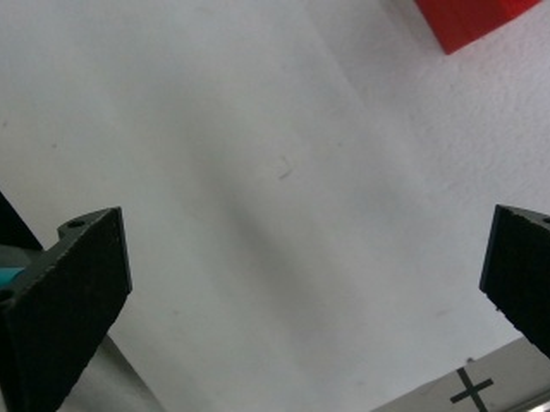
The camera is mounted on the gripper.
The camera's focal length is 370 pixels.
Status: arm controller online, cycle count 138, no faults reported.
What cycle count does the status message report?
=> 138 cycles
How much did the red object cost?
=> Can't tell from the photo.
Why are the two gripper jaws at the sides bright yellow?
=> The gripper jaws are actually black, not yellow.
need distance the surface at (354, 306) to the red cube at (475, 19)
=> 4.1 inches
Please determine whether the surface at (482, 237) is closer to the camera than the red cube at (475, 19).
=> No
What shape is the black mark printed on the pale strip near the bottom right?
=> It is shaped like a plus sign or cross.
